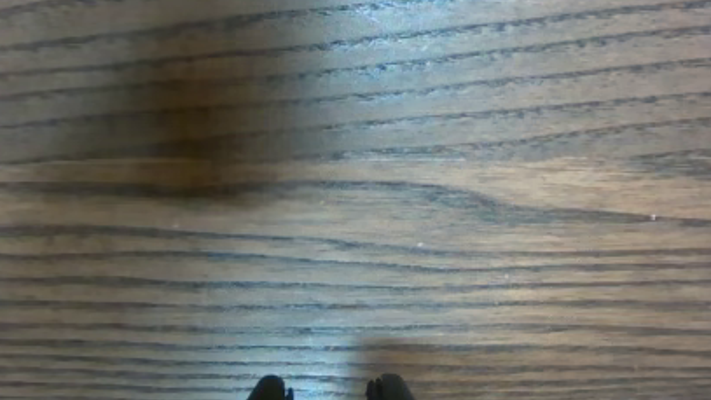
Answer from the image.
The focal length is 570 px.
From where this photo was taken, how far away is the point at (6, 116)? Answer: 11.4 cm
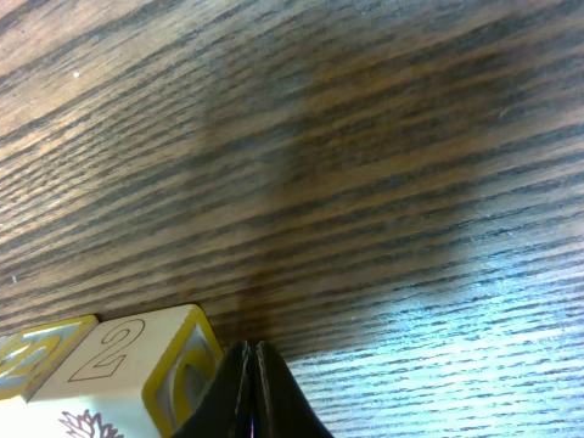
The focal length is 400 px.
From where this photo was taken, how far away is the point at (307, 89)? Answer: 7.3 cm
